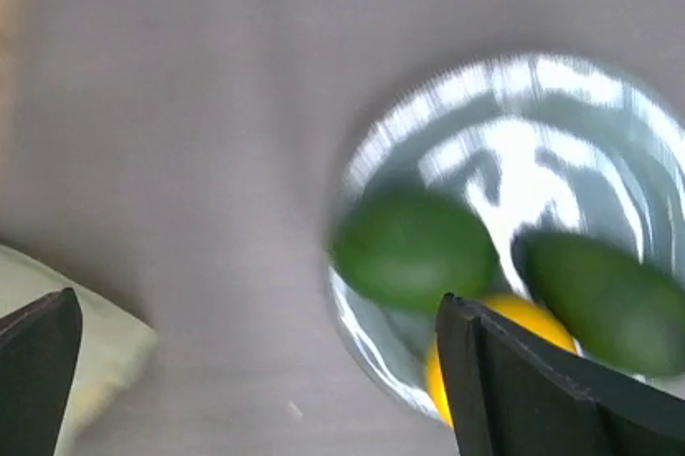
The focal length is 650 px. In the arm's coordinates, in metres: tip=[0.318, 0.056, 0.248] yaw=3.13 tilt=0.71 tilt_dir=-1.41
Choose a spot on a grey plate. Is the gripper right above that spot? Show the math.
Grey plate: at (550, 141)
Spot straight below the gripper: (325, 192)
Offset right in the picture: about 0.124 m
Offset up in the picture: about 0.031 m
Picture right, in the arm's axes = (cos(yaw), sin(yaw)) = (cos(3.13), sin(3.13)) = (-1.000, 0.012)
Picture up, in the arm's axes = (-sin(yaw), cos(yaw)) = (-0.012, -1.000)
Move = offset right * picture right + offset up * picture up = 0.124 * (-1.000, 0.012) + 0.031 * (-0.012, -1.000) = (-0.124, -0.030) m
New position = tip + move = (0.318, 0.056) + (-0.124, -0.030) = (0.194, 0.026) m
Length of the move = sqrt((-0.124)^2 + (-0.030)^2) = 0.128 m
Lined up (within 0.02 m)? 0.128 >= 0.02, so no
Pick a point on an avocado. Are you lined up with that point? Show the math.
Avocado: at (629, 314)
Spot straight below the gripper: (325, 192)
Offset right in the picture: about 0.154 m
Offset up in the picture: about -0.050 m
Picture right, in the arm's axes = (cos(yaw), sin(yaw)) = (cos(3.13), sin(3.13)) = (-1.000, 0.012)
Picture up, in the arm's axes = (-sin(yaw), cos(yaw)) = (-0.012, -1.000)
Move = offset right * picture right + offset up * picture up = 0.154 * (-1.000, 0.012) + (-0.050) * (-0.012, -1.000) = (-0.153, 0.052) m
New position = tip + move = (0.318, 0.056) + (-0.153, 0.052) = (0.165, 0.108) m
Length of the move = sqrt((-0.153)^2 + 0.052^2) = 0.162 m
Lined up (within 0.02 m)? 0.162 >= 0.02, so no
